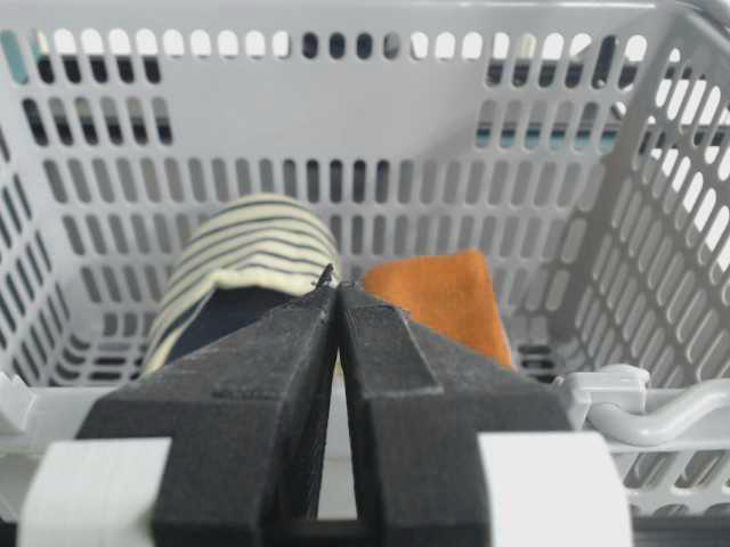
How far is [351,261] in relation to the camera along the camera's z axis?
0.49 m

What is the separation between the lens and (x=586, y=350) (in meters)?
0.50

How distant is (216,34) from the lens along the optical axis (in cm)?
38.5

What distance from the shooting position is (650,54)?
404 mm

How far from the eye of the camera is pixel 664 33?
0.40 meters

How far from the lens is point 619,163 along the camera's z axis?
452 mm

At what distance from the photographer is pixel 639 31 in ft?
1.29

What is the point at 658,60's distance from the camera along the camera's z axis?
1.322 ft
